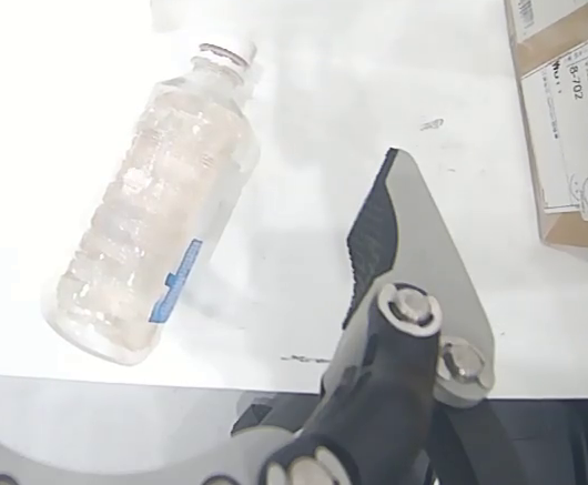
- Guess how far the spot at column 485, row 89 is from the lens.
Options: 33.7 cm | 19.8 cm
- 33.7 cm
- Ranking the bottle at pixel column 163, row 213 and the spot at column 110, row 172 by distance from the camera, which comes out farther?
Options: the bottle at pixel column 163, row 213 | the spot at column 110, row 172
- the spot at column 110, row 172
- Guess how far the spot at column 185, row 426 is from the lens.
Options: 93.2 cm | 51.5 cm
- 93.2 cm
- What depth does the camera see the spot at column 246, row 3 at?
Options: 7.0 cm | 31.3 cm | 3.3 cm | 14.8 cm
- 31.3 cm
